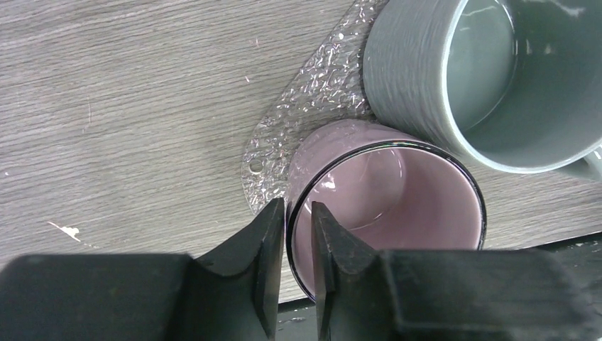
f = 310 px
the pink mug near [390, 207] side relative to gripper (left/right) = Right
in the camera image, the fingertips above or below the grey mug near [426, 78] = Below
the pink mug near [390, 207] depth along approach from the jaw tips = 28 mm
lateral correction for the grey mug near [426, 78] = 52 mm to the right
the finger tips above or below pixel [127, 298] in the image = Above
